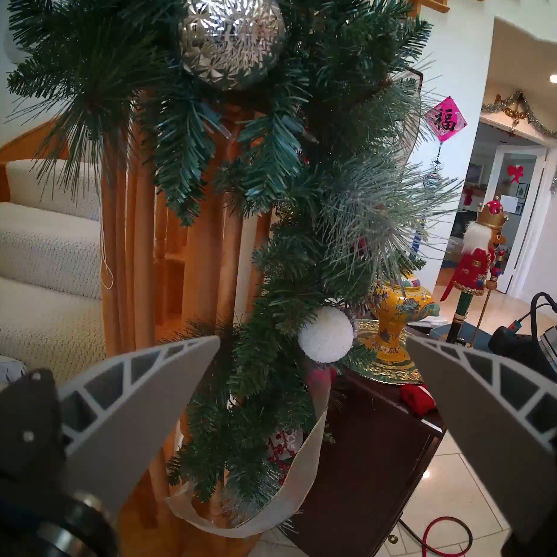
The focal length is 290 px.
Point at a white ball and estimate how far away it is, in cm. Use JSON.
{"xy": [325, 339], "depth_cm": 34.0}
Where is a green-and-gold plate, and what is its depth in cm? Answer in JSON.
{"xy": [404, 372], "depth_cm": 57.1}
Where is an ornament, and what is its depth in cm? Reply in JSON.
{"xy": [232, 24], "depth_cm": 15.1}
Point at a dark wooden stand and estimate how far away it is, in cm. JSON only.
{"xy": [373, 467], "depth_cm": 52.9}
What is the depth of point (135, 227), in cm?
32.3
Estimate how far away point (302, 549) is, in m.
0.724
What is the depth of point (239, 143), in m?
0.242
